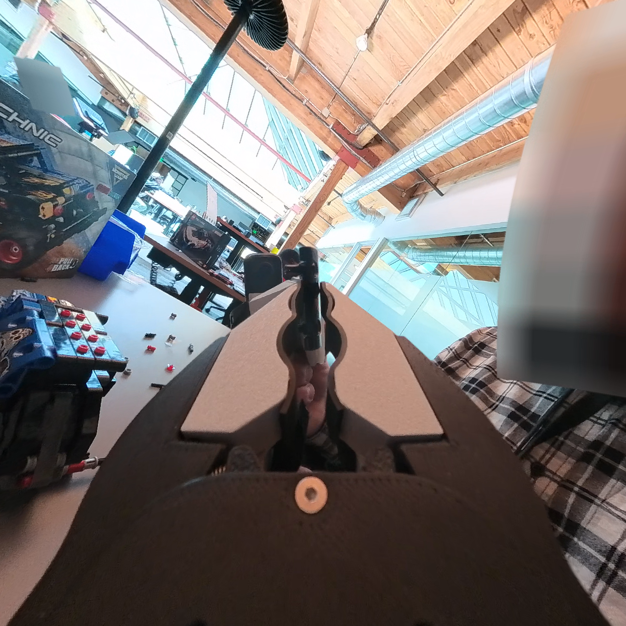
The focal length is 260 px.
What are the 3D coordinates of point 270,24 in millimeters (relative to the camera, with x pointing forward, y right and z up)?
(1271, -206, 1396)

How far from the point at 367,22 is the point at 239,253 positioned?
8.606 feet

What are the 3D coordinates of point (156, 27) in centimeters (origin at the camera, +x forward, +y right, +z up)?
(407.7, -242.7, 443.7)

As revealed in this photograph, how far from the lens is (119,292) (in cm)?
47.0

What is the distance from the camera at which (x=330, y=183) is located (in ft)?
13.291

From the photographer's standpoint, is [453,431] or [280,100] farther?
[280,100]

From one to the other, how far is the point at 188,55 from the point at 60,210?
5.911m

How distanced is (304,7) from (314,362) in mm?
3790

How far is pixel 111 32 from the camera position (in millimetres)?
4368

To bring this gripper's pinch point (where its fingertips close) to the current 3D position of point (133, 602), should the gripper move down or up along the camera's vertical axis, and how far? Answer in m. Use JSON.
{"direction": "down", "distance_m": 0.057}

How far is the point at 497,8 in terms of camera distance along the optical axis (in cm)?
174.4

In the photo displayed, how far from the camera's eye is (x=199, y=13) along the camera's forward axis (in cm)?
328.0

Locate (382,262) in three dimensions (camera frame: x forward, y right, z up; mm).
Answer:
(4232, 1127, 817)

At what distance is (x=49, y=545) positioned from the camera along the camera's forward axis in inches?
5.41

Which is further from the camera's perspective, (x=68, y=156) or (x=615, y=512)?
(x=68, y=156)

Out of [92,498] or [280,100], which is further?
[280,100]

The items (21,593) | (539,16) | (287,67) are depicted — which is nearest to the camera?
(21,593)

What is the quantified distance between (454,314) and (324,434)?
2.767 metres

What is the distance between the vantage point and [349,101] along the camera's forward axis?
9.849 ft

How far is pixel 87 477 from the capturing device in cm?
17.6

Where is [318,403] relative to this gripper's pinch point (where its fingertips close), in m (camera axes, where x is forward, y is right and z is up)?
(0.112, 0.005, -0.106)

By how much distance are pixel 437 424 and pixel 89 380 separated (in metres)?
0.196

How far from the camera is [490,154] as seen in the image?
10.035ft

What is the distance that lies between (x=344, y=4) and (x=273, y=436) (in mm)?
3972

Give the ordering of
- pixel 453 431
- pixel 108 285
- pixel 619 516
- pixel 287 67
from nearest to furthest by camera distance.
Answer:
pixel 453 431, pixel 619 516, pixel 108 285, pixel 287 67

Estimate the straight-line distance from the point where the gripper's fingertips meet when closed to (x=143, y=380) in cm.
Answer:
25.8

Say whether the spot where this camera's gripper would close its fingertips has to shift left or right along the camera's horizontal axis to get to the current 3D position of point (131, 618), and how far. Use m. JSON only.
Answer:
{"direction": "left", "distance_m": 0.025}
